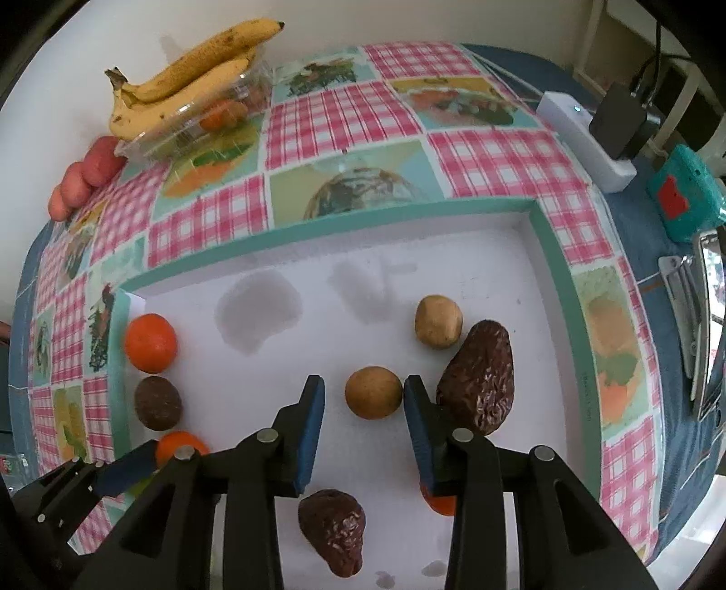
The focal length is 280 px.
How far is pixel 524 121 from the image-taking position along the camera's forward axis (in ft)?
0.562

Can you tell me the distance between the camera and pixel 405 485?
124 millimetres

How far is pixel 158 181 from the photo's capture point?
21.1 centimetres

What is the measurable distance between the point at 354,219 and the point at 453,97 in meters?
0.184

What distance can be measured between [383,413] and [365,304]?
0.059m

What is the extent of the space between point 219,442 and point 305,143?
0.219m

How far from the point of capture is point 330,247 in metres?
0.160

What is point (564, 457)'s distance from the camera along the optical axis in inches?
4.48

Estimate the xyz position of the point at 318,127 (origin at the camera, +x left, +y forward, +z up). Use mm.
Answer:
(36, 191, 152)

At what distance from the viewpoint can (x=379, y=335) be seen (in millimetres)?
147

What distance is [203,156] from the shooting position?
0.207m

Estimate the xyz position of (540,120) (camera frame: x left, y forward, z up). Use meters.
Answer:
(-0.165, 0.172, 0.177)

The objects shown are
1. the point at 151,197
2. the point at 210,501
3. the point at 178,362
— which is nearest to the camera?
the point at 210,501

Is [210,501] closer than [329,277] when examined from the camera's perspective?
Yes

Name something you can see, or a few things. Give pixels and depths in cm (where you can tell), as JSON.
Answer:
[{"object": "clear plastic punnet", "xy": [191, 125]}, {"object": "shrivelled dark fruit", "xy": [334, 529], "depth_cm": 9.6}, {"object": "long wrinkled avocado", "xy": [478, 375], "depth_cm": 11.0}, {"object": "white tray", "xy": [551, 272], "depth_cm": 13.0}, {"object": "round tan fruit", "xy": [372, 393], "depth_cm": 11.9}, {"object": "bench", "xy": [345, 118], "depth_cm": 19.1}]

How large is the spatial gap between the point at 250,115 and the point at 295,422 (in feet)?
0.935

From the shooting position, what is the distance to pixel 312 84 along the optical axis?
0.748 ft
